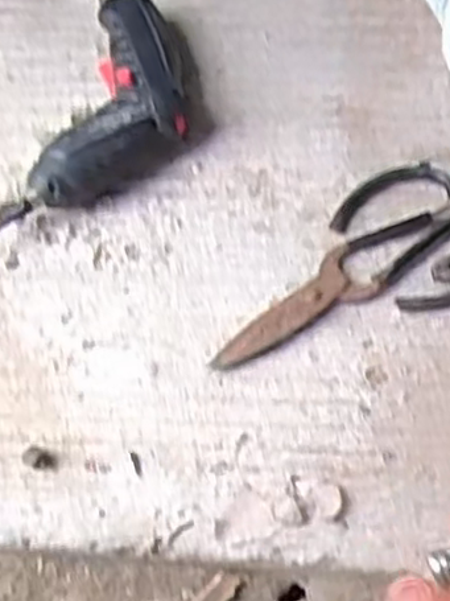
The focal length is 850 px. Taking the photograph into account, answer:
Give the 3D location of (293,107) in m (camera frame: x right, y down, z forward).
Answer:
(0.052, -0.139, 0.646)

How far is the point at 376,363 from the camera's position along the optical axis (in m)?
0.54

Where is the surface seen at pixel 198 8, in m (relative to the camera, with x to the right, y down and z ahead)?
(-0.016, -0.220, 0.696)

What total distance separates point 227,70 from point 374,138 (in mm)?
123

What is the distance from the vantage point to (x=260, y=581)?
50.5cm

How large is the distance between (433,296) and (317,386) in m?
0.10

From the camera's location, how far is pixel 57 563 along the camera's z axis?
1.739 ft

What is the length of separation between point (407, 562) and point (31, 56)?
1.521 feet

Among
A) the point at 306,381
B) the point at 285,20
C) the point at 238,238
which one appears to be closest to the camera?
the point at 306,381

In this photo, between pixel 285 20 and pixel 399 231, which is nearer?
pixel 399 231

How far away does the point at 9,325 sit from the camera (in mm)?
588

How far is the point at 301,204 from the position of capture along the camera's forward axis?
0.60 m

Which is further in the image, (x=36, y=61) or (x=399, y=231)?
(x=36, y=61)

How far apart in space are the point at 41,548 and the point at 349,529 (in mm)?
186

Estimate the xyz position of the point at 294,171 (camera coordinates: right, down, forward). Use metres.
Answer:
(0.051, -0.090, 0.616)

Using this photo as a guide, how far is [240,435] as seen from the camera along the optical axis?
0.53m

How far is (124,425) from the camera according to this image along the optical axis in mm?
547

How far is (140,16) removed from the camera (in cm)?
65.4

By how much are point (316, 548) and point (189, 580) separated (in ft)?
0.27

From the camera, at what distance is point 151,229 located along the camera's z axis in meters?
0.61

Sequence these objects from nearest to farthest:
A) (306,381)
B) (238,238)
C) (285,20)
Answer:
(306,381) → (238,238) → (285,20)

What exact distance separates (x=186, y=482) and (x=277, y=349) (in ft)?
0.34
